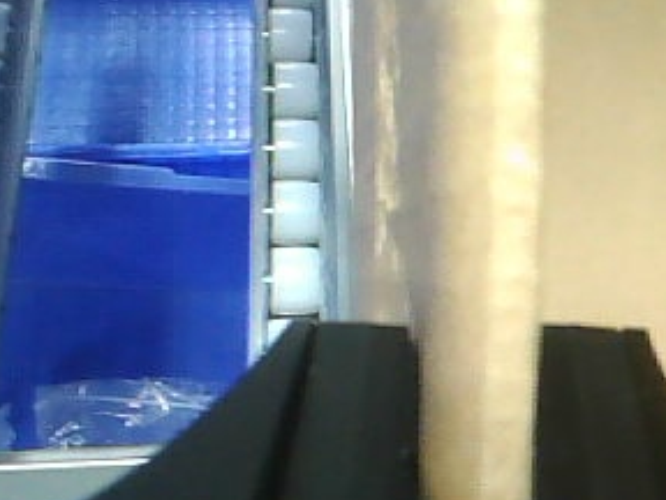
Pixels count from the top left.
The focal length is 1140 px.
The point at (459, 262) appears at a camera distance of 9.4 cm.
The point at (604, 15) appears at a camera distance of 32.1 cm.
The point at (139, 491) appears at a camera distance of 8.8 cm.
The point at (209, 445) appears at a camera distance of 9.5 cm.
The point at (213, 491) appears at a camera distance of 8.8 cm.
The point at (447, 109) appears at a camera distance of 9.4 cm.
